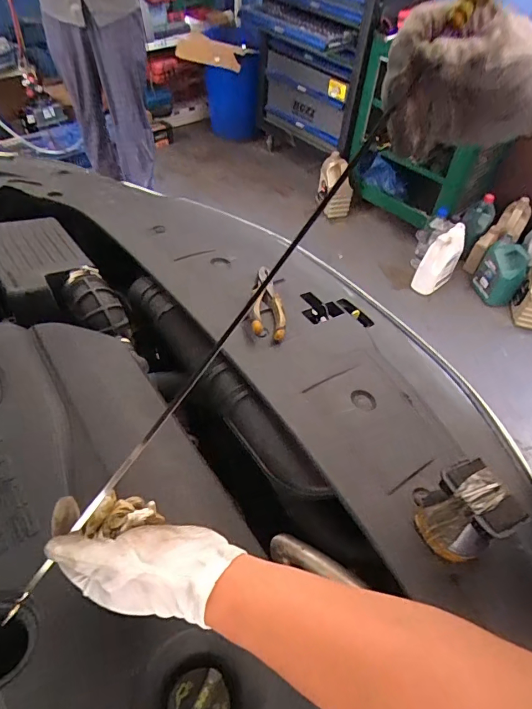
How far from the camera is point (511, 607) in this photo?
1.563 ft

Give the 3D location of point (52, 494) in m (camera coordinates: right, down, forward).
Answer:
(-0.220, 0.145, 0.451)

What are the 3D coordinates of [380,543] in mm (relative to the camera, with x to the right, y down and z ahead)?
(138, 227, 527)

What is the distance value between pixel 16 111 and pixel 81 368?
2329mm

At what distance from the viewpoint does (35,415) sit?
1.679ft

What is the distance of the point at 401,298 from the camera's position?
78.84 inches

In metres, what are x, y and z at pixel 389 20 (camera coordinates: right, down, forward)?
(0.521, -1.406, 1.847)

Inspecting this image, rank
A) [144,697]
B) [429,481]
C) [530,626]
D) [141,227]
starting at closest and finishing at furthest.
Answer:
[144,697]
[530,626]
[429,481]
[141,227]

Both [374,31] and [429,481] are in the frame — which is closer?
[429,481]

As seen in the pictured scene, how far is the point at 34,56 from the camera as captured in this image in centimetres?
207.3

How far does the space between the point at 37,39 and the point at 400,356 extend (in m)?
2.32

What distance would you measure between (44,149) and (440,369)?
8.148 ft

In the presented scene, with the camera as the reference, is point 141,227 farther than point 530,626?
Yes

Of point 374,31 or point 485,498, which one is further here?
point 374,31

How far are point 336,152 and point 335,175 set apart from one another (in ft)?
0.38

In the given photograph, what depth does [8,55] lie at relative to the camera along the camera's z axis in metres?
2.06

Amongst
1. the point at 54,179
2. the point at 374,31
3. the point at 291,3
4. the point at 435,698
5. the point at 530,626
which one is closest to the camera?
the point at 435,698

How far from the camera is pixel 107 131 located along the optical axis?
2483 millimetres

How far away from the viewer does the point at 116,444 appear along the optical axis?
51.6 cm

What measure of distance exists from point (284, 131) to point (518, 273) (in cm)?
151.7

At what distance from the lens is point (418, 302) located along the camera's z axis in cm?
199.3

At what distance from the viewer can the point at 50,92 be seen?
7.350 feet

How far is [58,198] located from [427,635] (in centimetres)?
97.6
